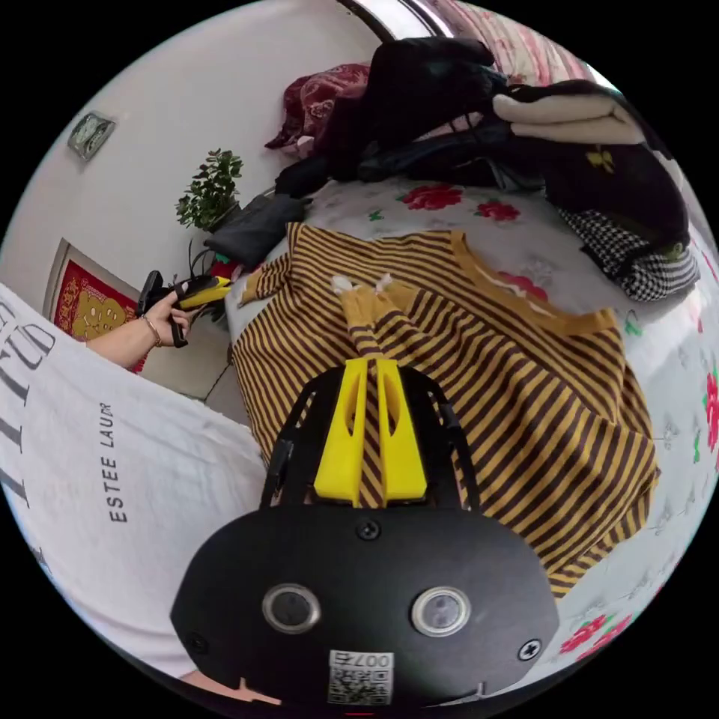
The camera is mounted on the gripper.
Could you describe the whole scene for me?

A black gripper with yellow fingers is in the foreground, above a mustard and dark striped garment lying on a white cover printed with red flowers. A person in a white shirt with lettering stands on the left, holding another yellow-tipped device. Behind them are piles of clothes, a leafy green plant and a pale wall.

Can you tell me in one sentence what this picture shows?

A fisheye view shows a gripper with yellow jaws over a striped garment spread on a floral-patterned surface, with a person in a white printed shirt alongside.

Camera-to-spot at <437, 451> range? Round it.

7 centimetres.

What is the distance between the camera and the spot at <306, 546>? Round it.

4 centimetres.

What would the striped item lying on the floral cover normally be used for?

Wearing as clothing

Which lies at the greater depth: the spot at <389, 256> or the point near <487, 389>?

The spot at <389, 256>.

